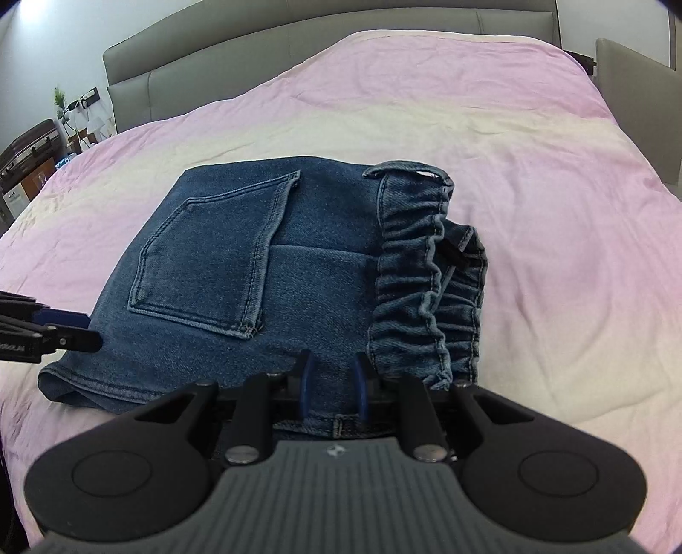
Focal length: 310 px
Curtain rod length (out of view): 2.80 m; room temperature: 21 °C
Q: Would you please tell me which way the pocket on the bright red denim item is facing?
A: The denim is blue, not red; its pocket faces up towards the camera.
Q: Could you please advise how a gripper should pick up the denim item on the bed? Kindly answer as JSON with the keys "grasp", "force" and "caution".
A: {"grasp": "pinch a folded edge of the fabric", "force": "gentle but firm", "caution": "avoid catching the bedding underneath"}
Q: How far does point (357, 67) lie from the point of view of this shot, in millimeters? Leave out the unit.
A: 655
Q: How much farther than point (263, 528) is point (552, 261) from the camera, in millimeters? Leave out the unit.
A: 186
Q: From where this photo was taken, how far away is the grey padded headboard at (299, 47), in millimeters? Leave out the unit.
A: 871
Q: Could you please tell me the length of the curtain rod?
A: The curtain rod is 2.80 m long.
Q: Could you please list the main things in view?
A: Bed, headboard, folded denim item, robot grippers, small plant
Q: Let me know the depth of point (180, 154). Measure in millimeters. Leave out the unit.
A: 579
